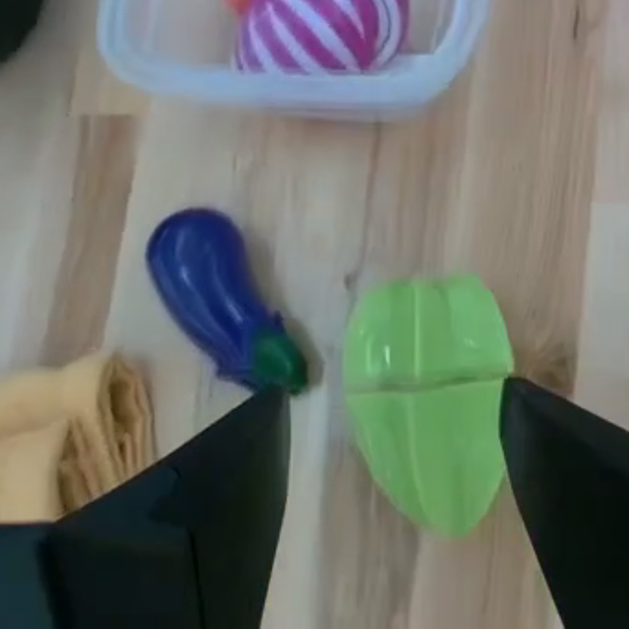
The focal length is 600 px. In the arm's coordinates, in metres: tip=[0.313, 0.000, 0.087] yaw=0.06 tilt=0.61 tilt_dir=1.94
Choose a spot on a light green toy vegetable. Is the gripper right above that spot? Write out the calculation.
Light green toy vegetable: pixel (429, 396)
Spot straight below the gripper: (419, 420)
Offset right in the image: about 0.003 m
Offset up in the image: about 0.007 m
Image right, in the arm's axes = (cos(yaw), sin(yaw)) = (cos(0.06), sin(0.06)) = (0.998, 0.060)
Image up, in the arm's axes = (-sin(yaw), cos(yaw)) = (-0.060, 0.998)
Move = offset right * image right + offset up * image up = 0.003 * (0.998, 0.060) + 0.007 * (-0.060, 0.998) = (0.003, 0.007) m
New position = tip + move = (0.313, 0.000) + (0.003, 0.007) = (0.316, 0.007) m
Distance to move = sqrt(0.003^2 + 0.007^2) = 0.008 m
Lined up (within 0.02 m)? 0.008 < 0.02, so yes
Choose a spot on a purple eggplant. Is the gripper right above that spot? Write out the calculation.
Purple eggplant: pixel (214, 298)
Spot straight below the gripper: (419, 420)
Offset right in the image: about -0.067 m
Offset up in the image: about 0.041 m
Image right, in the arm's axes = (cos(yaw), sin(yaw)) = (cos(0.06), sin(0.06)) = (0.998, 0.060)
Image up, in the arm's axes = (-sin(yaw), cos(yaw)) = (-0.060, 0.998)
Move = offset right * image right + offset up * image up = -0.067 * (0.998, 0.060) + 0.041 * (-0.060, 0.998) = (-0.069, 0.037) m
New position = tip + move = (0.313, 0.000) + (-0.069, 0.037) = (0.244, 0.037) m
Distance to move = sqrt((-0.069)^2 + 0.037^2) = 0.078 m
Lined up (within 0.02 m)? 0.078 >= 0.02, so no
